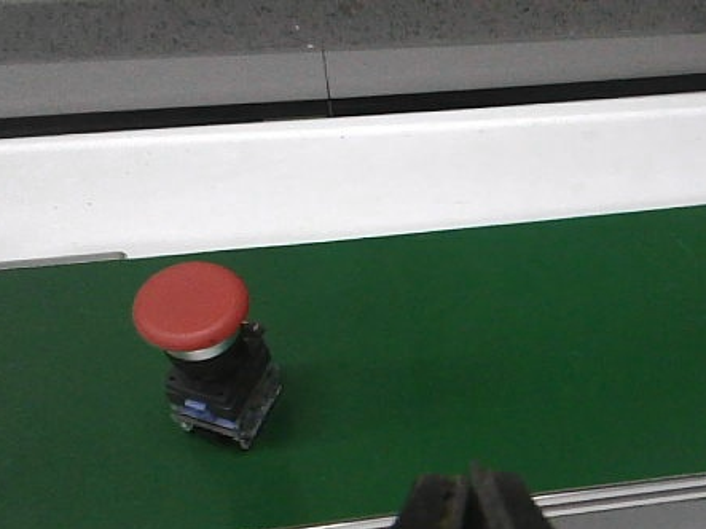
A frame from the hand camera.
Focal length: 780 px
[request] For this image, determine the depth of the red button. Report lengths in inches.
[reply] about 11 inches
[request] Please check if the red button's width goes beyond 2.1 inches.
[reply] no
